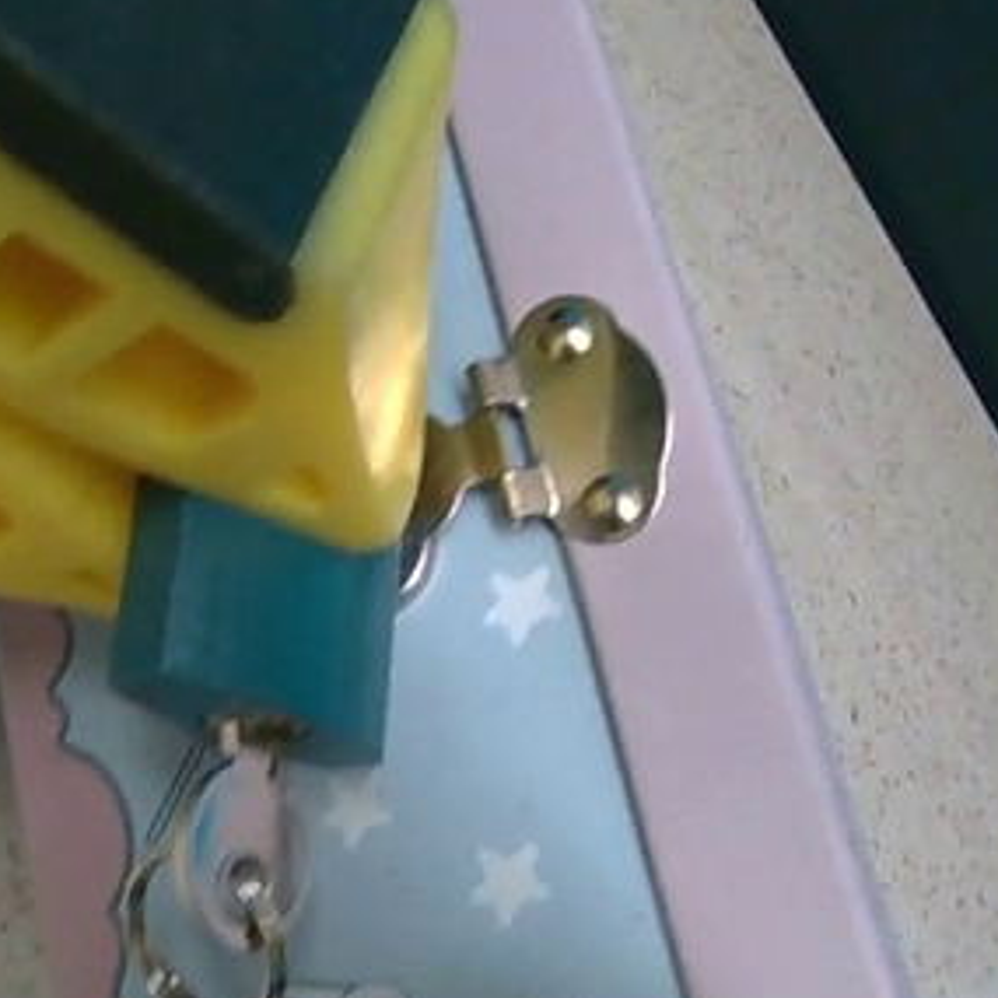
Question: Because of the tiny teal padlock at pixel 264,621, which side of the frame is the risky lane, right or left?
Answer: left

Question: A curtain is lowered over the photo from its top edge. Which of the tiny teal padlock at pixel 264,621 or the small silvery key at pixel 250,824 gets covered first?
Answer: the tiny teal padlock

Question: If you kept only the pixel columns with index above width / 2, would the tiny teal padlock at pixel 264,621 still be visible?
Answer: no

